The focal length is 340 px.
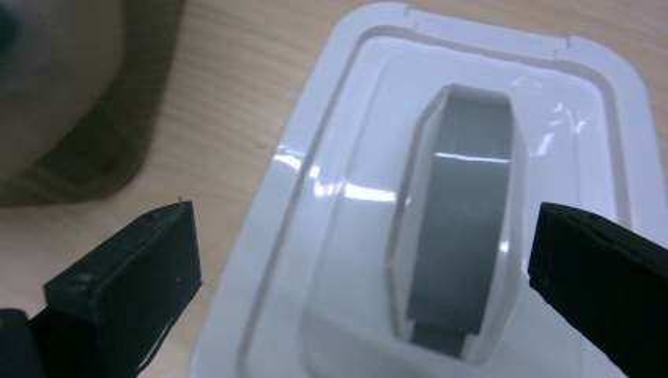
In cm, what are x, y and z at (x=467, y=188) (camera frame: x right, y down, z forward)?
(4.3, 0.0, 10.9)

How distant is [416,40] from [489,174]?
12.2cm

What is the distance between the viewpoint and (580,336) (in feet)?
0.438

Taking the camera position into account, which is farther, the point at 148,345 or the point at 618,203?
the point at 618,203

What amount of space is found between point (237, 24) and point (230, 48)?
0.069 feet

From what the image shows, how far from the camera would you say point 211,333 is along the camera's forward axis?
13.5 cm

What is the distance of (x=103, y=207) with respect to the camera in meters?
0.160

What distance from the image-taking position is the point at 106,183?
0.163 metres

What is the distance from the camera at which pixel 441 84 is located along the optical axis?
0.611 ft

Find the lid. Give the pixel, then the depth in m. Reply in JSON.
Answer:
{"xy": [347, 148], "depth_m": 0.170}

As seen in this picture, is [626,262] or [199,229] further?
[199,229]

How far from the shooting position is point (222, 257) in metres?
0.149

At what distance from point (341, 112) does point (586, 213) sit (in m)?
0.126

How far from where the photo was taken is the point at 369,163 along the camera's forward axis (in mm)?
168

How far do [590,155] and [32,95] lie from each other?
0.760 feet

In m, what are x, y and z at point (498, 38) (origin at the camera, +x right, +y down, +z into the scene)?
(0.096, -0.087, 0.197)

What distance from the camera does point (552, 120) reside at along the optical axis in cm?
17.8

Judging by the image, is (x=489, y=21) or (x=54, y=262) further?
(x=489, y=21)
